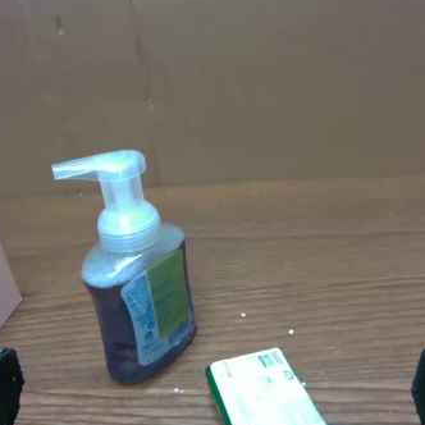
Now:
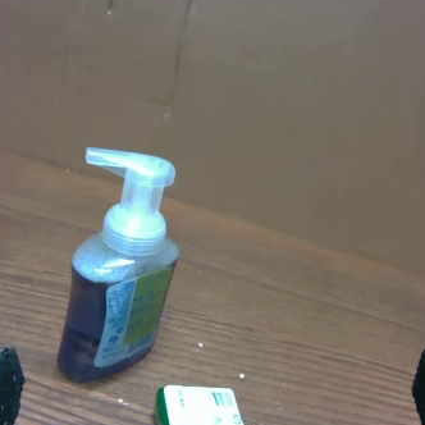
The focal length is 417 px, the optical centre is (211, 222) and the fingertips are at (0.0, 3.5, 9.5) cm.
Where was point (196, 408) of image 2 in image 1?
[244, 376]
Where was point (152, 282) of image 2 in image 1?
[165, 270]
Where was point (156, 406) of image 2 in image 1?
[209, 385]
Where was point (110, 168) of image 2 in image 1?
[81, 176]
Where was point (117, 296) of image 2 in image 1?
[133, 294]
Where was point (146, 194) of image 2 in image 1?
[125, 189]
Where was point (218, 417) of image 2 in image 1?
[268, 378]
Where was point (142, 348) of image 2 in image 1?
[185, 335]
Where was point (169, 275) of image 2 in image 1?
[182, 259]
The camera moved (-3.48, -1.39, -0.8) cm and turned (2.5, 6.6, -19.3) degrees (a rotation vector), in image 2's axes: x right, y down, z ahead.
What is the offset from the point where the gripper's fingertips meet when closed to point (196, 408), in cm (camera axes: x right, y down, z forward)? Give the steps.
Match in image 1: (244, 376)
Lens distortion: small
Corrected for the turn = (244, 376) rotated by (-2.5, -6.6, 19.3) degrees = (140, 392)
Shift in x = 140 - 196 = -56 px
Pixels from centre = 140 - 211 = -71 px
Depth = (focal length * move right - pixels from centre * move ahead) / shift = (417 * (-3.48) - (-71) * (-0.8)) / (-56) = (-1451.16 - 56.8) / (-56) = -1507.96 / (-56) = 26.9 cm
Right of the camera ≈ -1.0 cm
Down from the camera ≈ 12.2 cm
Offset = (right, down, depth) - fingertips = (-1.0, 12.2, 26.9) - (0.0, 3.5, 9.5) = (-1.0, 8.7, 17.4) cm
Between the fingers? no
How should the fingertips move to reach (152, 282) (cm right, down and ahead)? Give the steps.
Match in image 1: (165, 270)
Lens distortion: small
Corrected for the turn = (165, 270) rotated by (-2.5, -6.6, 19.3) degrees = (99, 263)
Shift in x = 99 - 152 = -53 px
Pixels from centre = 99 - 211 = -112 px
Depth = (focal length * move right - pixels from centre * move ahead) / shift = (417 * (-3.48) - (-112) * (-0.8)) / (-53) = (-1451.16 - 89.6) / (-53) = -1540.76 / (-53) = 29.1 cm
Right of the camera = (x - centre x) * depth / focal length = (152 - 211) * 29.1 / 417 = -4.1 cm
Down from the camera = (y - centre y) * depth / focal length = (282 - 222) * 29.1 / 417 = 4.2 cm
Offset = (right, down, depth) - fingertips = (-4.1, 4.2, 29.1) - (0.0, 3.5, 9.5) = (-4.1, 0.7, 19.6) cm
Between the fingers? no
